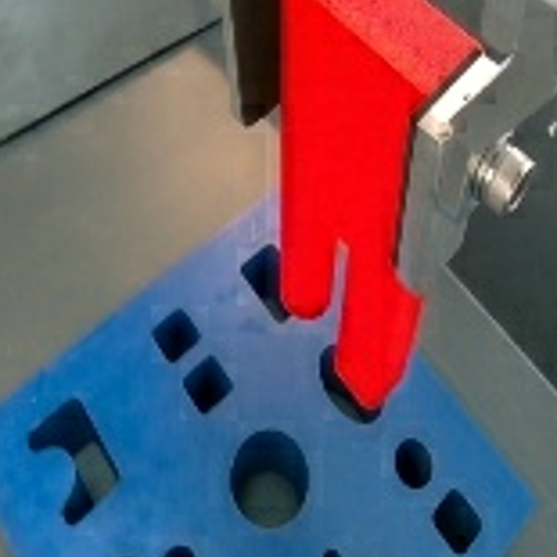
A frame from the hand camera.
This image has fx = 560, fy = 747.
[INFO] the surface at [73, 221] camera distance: 44.4 cm
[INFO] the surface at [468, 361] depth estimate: 40.7 cm
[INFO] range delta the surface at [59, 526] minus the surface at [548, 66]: 20.3 cm
